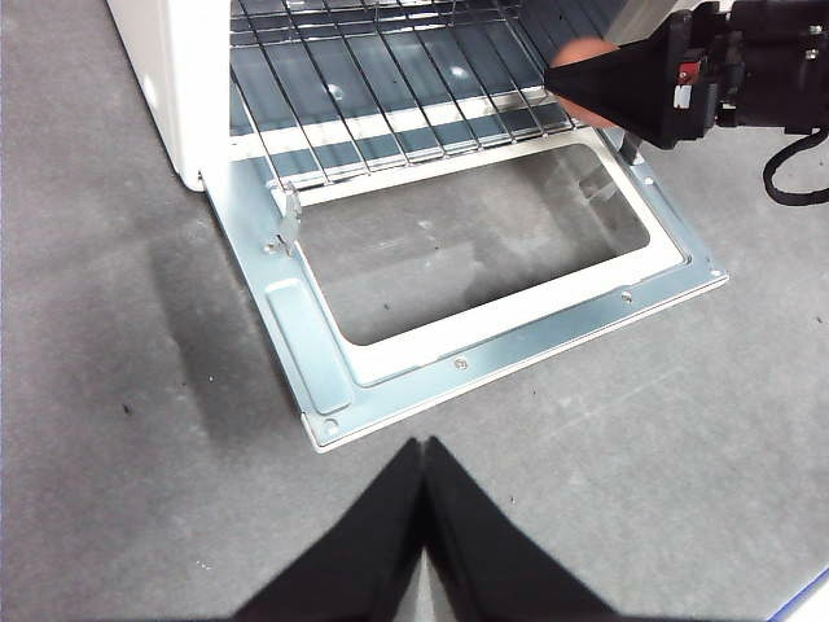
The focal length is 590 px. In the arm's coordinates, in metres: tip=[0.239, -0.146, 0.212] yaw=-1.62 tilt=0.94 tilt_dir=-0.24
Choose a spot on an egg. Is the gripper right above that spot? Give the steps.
Egg: pixel (586, 48)
Going straight down, the gripper lands at: (326, 583)
Gap right in the image ≈ 0.122 m
Gap up in the image ≈ 0.294 m
Image right, in the arm's axes = (cos(yaw), sin(yaw)) = (cos(-1.62), sin(-1.62)) = (-0.049, -0.999)
Image up, in the arm's axes = (-sin(yaw), cos(yaw)) = (0.999, -0.049)
Move = gap right * image right + gap up * image up = 0.122 * (-0.049, -0.999) + 0.294 * (0.999, -0.049) = (0.288, -0.136) m
New position = tip + move = (0.239, -0.146) + (0.288, -0.136) = (0.527, -0.282) m
Length of the move = sqrt(0.288^2 + (-0.136)^2) = 0.318 m
Lined up (within 0.02 m)? 0.318 >= 0.02, so no
